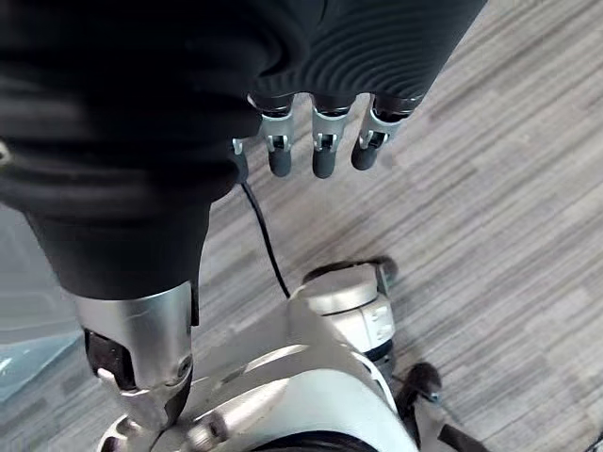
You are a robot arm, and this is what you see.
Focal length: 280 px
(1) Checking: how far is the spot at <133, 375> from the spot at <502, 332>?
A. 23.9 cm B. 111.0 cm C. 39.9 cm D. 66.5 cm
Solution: D.
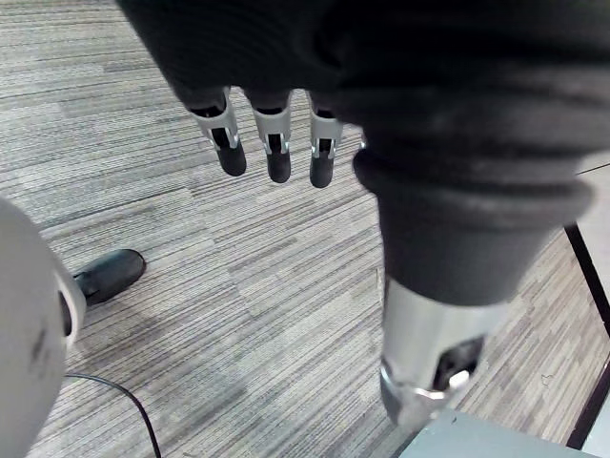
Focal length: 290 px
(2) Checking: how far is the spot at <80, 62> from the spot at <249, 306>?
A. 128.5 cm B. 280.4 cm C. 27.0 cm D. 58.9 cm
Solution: D.
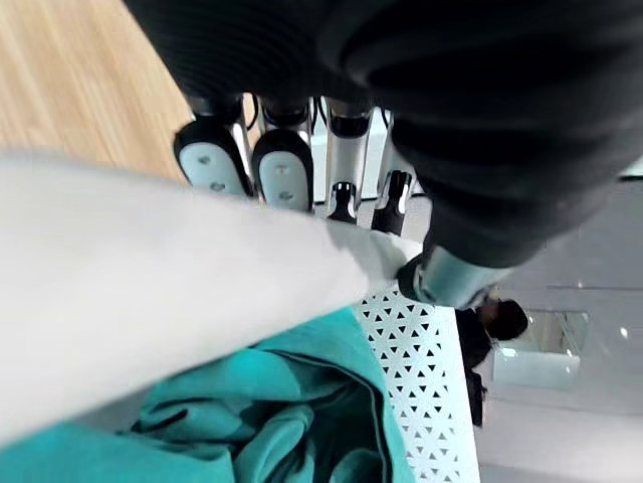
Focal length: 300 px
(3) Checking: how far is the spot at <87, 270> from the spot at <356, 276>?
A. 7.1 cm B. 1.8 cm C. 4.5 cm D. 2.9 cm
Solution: A.
